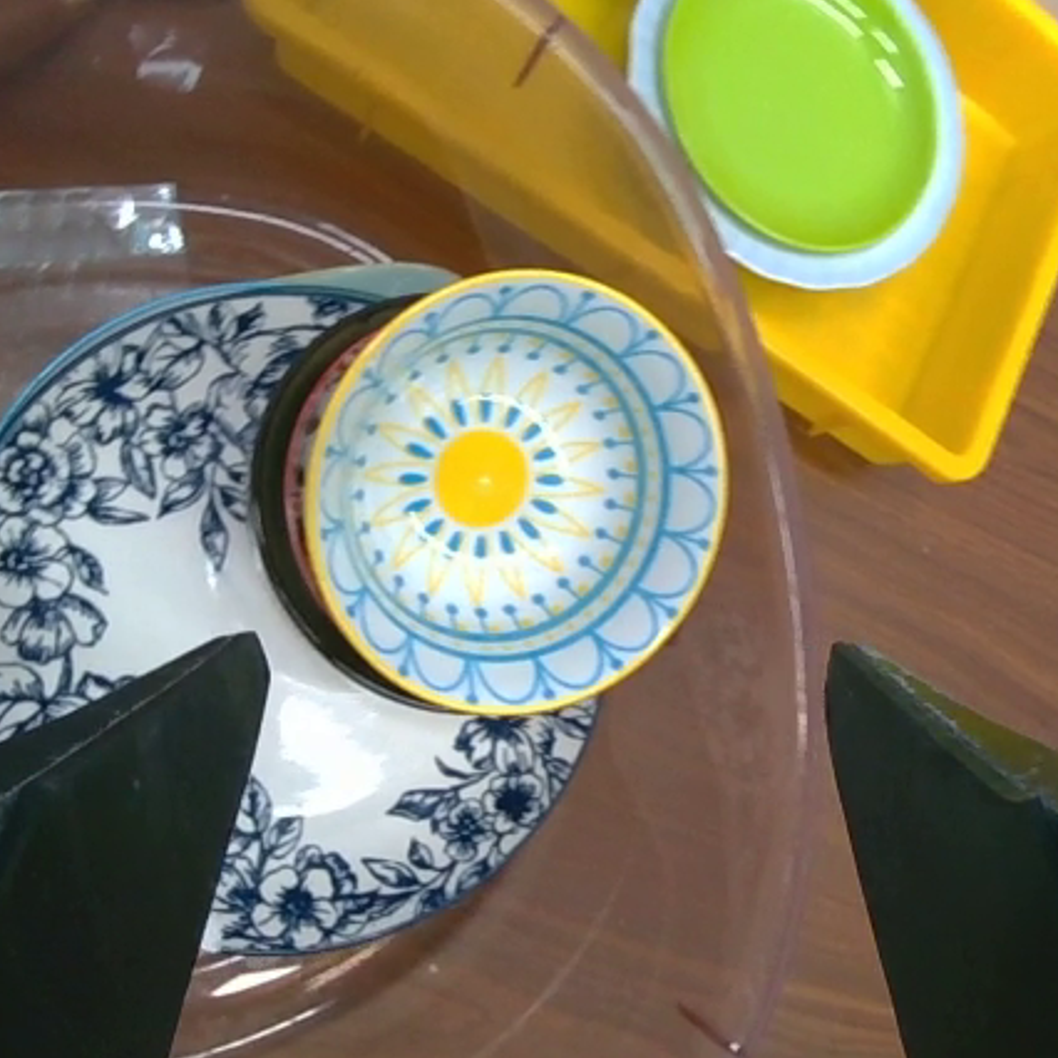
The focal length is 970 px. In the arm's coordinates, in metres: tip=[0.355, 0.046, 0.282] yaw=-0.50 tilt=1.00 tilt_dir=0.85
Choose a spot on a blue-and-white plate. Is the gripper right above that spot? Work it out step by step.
Blue-and-white plate: pixel (100, 555)
Going straight down, the gripper lands at: (409, 642)
Gap right in the image ~ -0.088 m
Gap up in the image ~ 0.025 m
Image right, in the arm's axes = (cos(yaw), sin(yaw)) = (cos(-0.50), sin(-0.50)) = (0.878, -0.479)
Image up, in the arm's axes = (-sin(yaw), cos(yaw)) = (0.479, 0.878)
Move = gap right * image right + gap up * image up = -0.088 * (0.878, -0.479) + 0.025 * (0.479, 0.878) = (-0.065, 0.064) m
Goal = tip + move = (0.355, 0.046) + (-0.065, 0.064) = (0.290, 0.110) m
Distance to move = sqrt((-0.065)**2 + 0.064**2) = 0.091 m
Lined up (within 0.02 m)? 0.091 >= 0.02, so no
